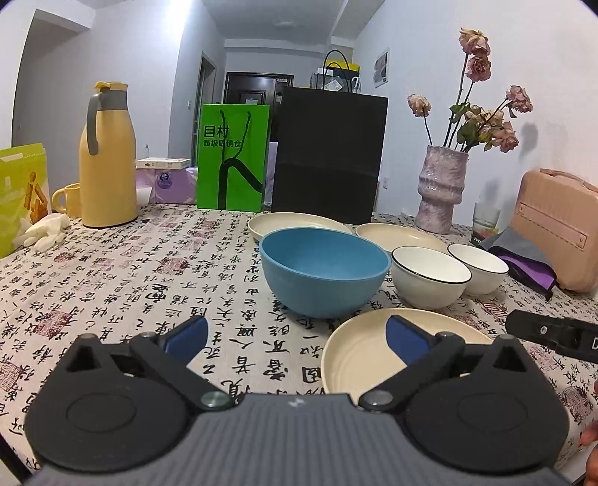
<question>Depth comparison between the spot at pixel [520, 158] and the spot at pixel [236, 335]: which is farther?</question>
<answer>The spot at pixel [520, 158]</answer>
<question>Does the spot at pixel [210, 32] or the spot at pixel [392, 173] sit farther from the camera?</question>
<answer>The spot at pixel [210, 32]</answer>
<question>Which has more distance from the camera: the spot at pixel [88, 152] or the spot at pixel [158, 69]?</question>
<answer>The spot at pixel [158, 69]</answer>
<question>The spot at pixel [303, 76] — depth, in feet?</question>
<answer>Roughly 15 feet</answer>
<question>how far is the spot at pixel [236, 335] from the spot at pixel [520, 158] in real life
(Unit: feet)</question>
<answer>Roughly 3 feet</answer>
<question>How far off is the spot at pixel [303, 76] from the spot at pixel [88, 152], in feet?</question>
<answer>Roughly 16 feet</answer>
